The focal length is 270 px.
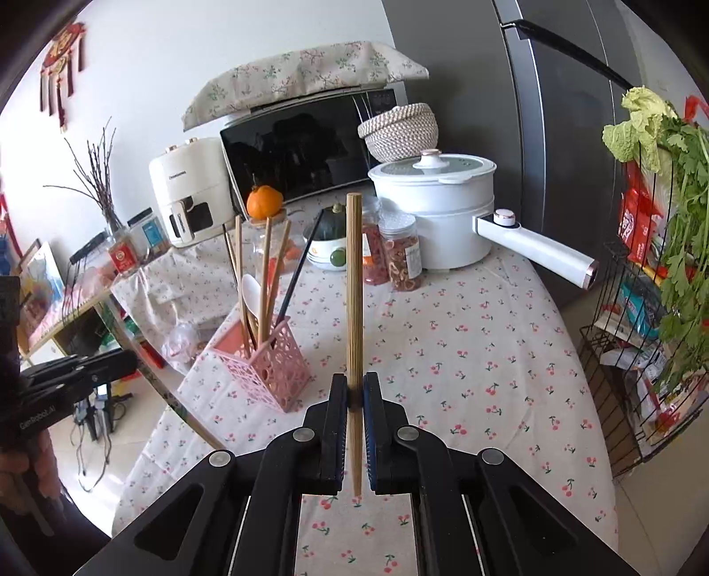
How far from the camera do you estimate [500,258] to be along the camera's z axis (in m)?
0.467

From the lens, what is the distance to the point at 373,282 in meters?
0.485

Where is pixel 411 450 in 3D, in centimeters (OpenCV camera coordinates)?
(1.6, 4.1, 7.3)

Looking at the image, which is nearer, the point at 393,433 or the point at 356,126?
the point at 393,433

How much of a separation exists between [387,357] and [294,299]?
0.229 meters

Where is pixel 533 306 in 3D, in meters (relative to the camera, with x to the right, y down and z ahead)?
(0.272, -0.008, 0.358)

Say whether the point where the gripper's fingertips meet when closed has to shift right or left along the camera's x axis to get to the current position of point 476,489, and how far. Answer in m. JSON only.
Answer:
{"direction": "right", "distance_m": 0.034}

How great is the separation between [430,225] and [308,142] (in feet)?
1.292

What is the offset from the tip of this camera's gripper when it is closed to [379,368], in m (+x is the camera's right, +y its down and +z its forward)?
(0.028, 0.036, 0.214)

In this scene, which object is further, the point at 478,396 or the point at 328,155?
the point at 328,155

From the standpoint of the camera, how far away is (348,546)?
17.7cm

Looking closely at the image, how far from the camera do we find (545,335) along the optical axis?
310 mm

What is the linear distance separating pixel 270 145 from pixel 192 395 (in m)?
0.561

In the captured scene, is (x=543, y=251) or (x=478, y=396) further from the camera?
(x=543, y=251)

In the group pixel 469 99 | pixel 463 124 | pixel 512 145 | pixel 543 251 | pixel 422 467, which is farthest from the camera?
pixel 463 124

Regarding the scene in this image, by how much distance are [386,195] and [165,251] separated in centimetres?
67.9

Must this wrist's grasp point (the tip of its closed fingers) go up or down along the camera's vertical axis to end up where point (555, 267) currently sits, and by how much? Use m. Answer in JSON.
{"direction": "up", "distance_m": 0.096}

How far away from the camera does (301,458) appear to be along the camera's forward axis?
7.3 centimetres

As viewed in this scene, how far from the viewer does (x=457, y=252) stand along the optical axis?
0.432 metres

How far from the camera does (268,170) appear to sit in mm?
578

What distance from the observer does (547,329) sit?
31.6 centimetres

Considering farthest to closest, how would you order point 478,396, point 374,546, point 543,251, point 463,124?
point 463,124 > point 543,251 > point 478,396 > point 374,546

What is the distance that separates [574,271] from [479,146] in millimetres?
492

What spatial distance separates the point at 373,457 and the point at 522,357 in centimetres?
30.3

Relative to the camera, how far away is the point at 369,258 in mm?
453

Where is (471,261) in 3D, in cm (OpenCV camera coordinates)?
(20.3, -8.9, 44.9)

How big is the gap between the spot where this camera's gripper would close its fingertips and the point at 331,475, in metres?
0.062
